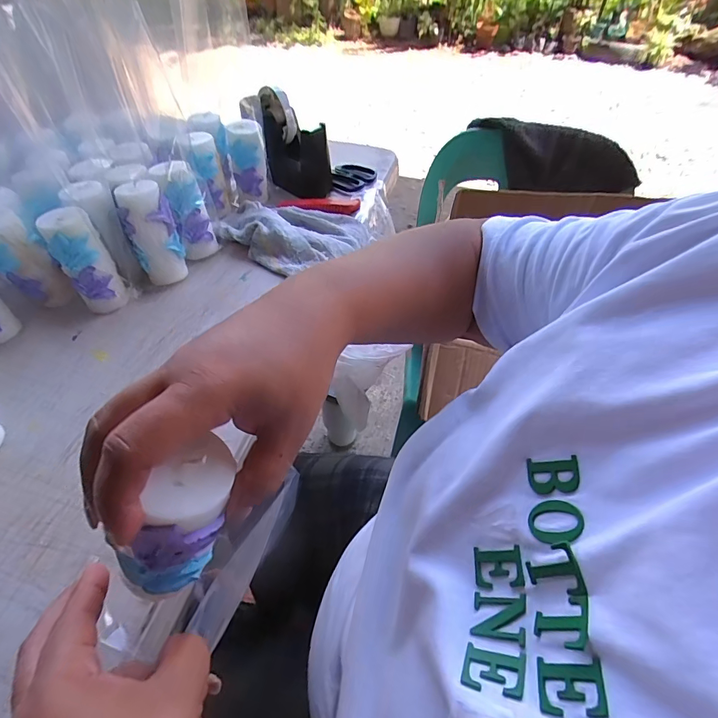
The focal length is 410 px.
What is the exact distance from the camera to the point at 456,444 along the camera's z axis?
24.1 cm

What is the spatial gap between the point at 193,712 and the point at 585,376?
220mm

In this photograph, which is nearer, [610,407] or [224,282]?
[610,407]

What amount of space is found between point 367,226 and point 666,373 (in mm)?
532

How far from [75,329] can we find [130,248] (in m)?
0.112

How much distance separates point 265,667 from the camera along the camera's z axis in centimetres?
39.5

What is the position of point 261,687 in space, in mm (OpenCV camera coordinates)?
(-90, 306, 381)

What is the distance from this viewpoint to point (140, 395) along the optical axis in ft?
0.548

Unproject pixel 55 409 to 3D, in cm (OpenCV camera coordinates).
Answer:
(-29.3, 4.9, 39.6)

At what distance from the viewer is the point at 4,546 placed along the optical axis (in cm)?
31.0

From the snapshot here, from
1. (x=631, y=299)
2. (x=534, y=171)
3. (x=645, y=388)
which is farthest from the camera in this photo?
(x=534, y=171)

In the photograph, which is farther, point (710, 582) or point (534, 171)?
point (534, 171)

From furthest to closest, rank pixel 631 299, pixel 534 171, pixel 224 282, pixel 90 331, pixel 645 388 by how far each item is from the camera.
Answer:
pixel 534 171 → pixel 224 282 → pixel 90 331 → pixel 631 299 → pixel 645 388

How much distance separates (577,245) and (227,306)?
1.249ft

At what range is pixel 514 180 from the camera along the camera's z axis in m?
0.793

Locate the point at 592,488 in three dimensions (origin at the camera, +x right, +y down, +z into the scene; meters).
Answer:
(0.098, 0.055, 0.173)

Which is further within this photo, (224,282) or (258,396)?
(224,282)

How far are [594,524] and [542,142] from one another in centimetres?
79.1

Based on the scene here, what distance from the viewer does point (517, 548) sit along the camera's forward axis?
0.597ft

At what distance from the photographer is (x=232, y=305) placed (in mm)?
492

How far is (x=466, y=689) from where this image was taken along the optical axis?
152 millimetres

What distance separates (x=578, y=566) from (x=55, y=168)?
0.647 meters

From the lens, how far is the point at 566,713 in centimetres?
13.6
